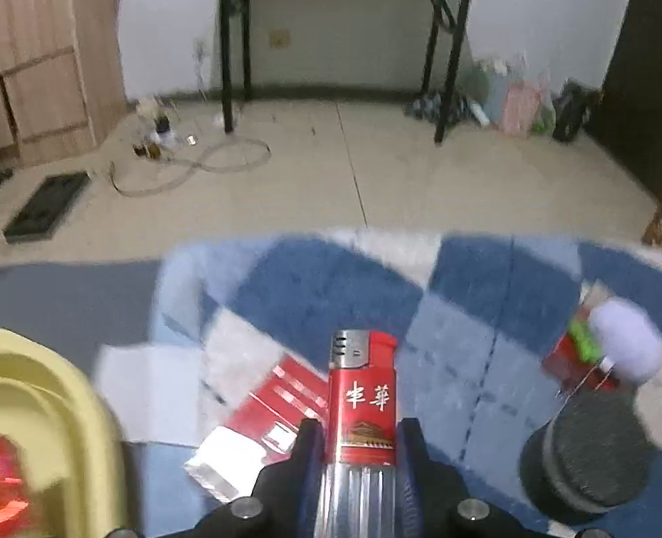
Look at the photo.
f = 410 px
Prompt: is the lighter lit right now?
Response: no, there's no flame coming from it.

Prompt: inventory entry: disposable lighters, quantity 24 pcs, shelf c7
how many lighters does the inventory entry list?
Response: it lists 24 pcs.

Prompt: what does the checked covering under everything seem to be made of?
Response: it looks like soft, fuzzy fabric.

Prompt: Between the yellow basin at pixel (47, 382) and the red lighter at pixel (362, 402), what's the distance? Report lengths in m. A rough figure will do.
Response: 0.20

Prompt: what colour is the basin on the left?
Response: it's a pale yellow.

Prompt: Need depth of pixel (360, 197) from the camera. Report lengths in m. A rough figure will do.
Response: 1.19

